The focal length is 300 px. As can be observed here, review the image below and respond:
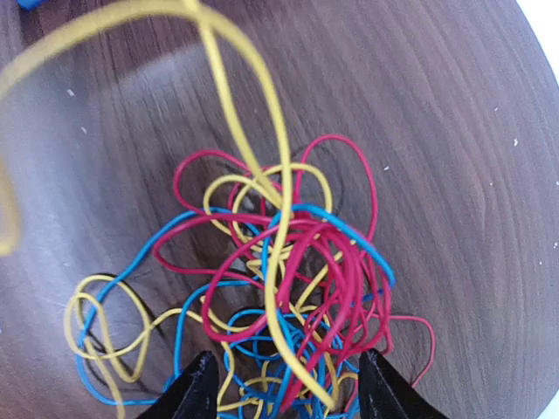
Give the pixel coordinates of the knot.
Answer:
(288, 288)

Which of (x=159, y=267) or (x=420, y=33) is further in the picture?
(x=420, y=33)

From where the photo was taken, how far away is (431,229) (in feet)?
0.501

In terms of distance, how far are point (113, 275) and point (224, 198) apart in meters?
0.061

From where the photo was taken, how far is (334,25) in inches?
5.64

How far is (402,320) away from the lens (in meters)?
0.146

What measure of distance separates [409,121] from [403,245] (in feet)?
0.226

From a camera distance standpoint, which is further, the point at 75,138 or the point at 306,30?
the point at 306,30

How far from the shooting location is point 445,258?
0.509 ft

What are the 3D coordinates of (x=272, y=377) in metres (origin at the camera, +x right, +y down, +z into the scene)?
(-0.006, 0.082, 0.126)

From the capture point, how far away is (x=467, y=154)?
0.163m

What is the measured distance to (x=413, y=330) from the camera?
14.8 cm

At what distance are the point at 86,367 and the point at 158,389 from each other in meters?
0.038

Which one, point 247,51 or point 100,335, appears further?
point 247,51

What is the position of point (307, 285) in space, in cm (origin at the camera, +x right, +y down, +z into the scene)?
(1.1, 3.6, 13.4)

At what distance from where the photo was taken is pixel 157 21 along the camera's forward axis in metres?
0.120

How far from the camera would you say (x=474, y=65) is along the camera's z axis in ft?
0.564

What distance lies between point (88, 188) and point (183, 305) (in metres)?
0.067
